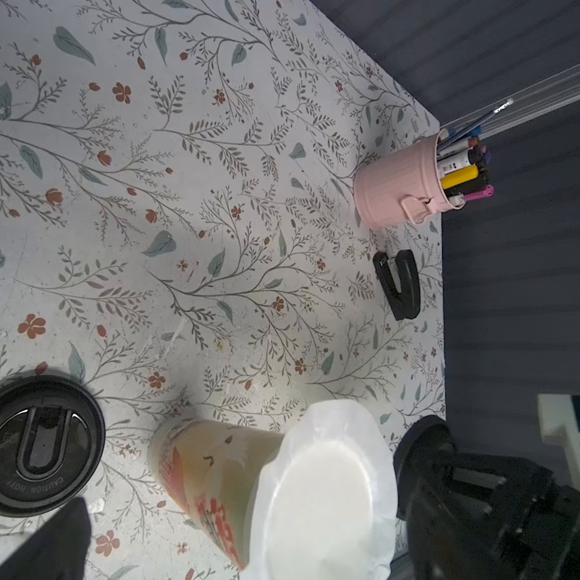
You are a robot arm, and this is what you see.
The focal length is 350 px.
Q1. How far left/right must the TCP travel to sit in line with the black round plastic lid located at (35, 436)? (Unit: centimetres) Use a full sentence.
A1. To line the gripper up with the black round plastic lid located at (35, 436), it needs to move 14 centimetres to the left.

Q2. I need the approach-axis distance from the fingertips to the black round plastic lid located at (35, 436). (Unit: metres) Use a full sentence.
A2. The forward offset of the black round plastic lid located at (35, 436) from the gripper's fingertips along the gripper's axis is 0.11 metres.

